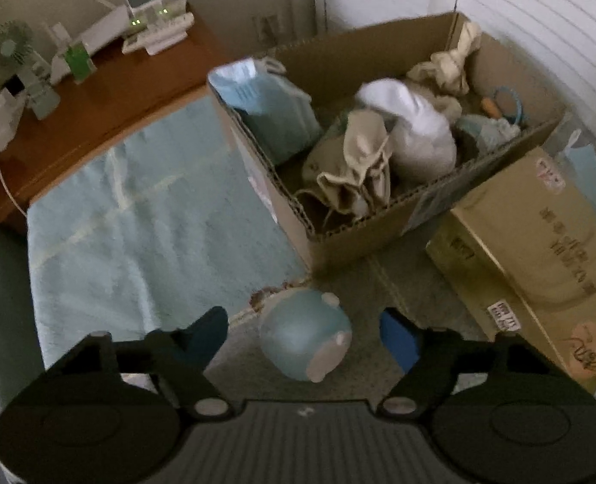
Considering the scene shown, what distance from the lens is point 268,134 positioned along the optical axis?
17.9 centimetres

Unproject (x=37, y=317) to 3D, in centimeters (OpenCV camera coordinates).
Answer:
(-22.1, 6.5, 20.0)

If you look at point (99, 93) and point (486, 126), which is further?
point (99, 93)

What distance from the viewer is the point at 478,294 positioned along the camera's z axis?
0.153 m

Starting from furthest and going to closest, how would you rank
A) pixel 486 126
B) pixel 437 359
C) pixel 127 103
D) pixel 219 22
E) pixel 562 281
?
pixel 219 22
pixel 127 103
pixel 486 126
pixel 562 281
pixel 437 359

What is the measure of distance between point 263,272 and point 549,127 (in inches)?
8.75

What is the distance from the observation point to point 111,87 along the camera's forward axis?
1.318 feet

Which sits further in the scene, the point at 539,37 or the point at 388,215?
the point at 539,37

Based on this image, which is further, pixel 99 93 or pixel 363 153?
pixel 99 93

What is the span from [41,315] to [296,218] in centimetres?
23.7

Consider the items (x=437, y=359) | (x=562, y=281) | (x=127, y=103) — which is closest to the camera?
(x=437, y=359)

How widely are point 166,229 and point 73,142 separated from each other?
295 millimetres

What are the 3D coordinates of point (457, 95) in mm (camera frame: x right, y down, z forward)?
(140, -129, 237)

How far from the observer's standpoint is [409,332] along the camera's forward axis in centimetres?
10.9

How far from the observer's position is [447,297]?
18.0 cm

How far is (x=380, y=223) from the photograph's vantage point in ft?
0.475

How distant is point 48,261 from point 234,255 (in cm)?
17.9

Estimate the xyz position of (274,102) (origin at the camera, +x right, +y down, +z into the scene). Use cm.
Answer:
(-1.3, -7.6, 16.2)

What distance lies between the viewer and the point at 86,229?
0.228 metres

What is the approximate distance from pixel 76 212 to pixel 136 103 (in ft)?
0.703

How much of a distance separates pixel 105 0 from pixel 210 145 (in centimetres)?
59.4

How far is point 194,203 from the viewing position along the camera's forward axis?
226 mm

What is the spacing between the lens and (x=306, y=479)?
1.66 inches
